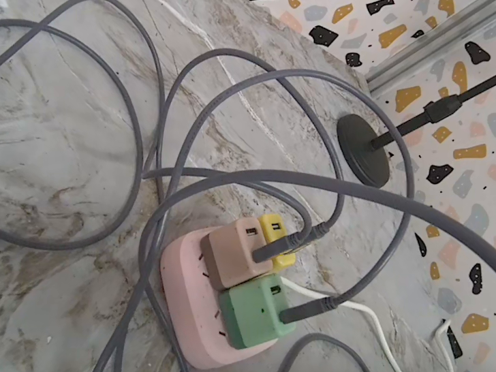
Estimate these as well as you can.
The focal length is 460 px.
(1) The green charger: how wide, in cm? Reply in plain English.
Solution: About 4.8 cm, judging by the image.
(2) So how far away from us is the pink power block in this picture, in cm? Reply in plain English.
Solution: Its depth is about 33.5 cm.
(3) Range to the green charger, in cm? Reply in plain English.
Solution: It's 32.9 cm away.
